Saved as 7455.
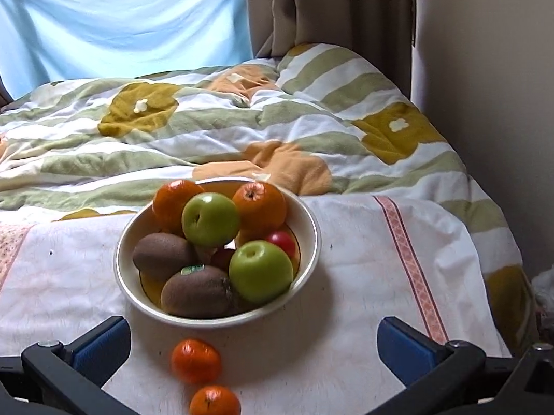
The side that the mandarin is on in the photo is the left.
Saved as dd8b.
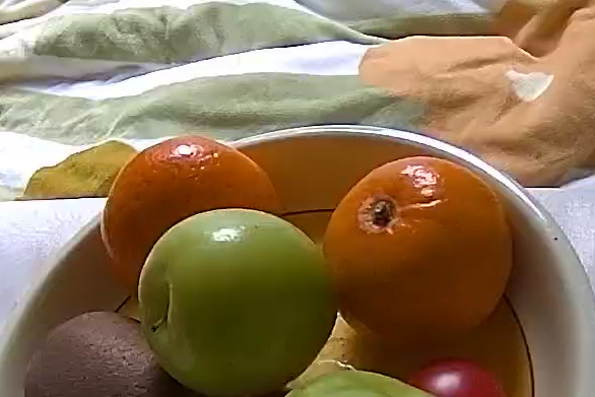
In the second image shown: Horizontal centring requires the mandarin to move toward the left.
